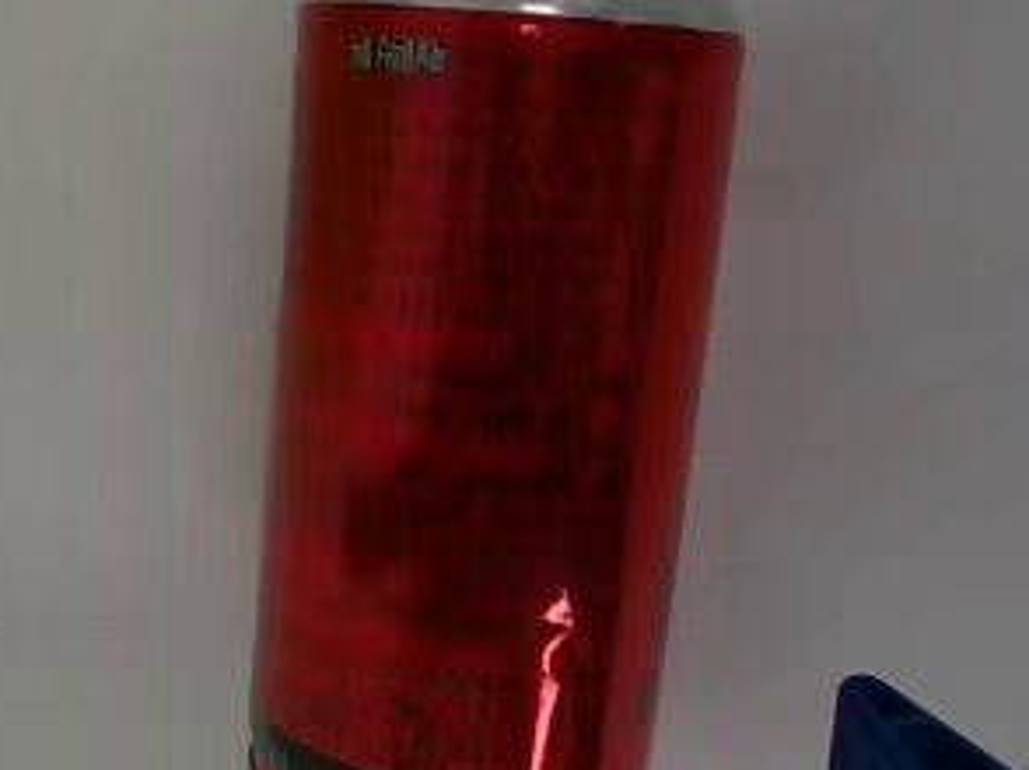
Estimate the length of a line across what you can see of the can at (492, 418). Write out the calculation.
Physical span ~ 4.8 cm
Edges: (275, 396), (690, 438)
Apparent span = sqrt((690 - 275)**2 + (438 - 396)**2) = 417 px
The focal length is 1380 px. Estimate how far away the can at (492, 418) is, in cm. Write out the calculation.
Depth = focal length * physical span / apparent span = 1380 * 4.8 / 417 = 15.9 cm
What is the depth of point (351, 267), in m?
0.152
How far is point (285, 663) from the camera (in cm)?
16.7
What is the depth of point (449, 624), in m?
0.154
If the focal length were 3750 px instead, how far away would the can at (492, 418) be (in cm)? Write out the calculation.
Depth = focal length * physical span / apparent span = 3750 * 4.8 / 417 = 43.2 cm
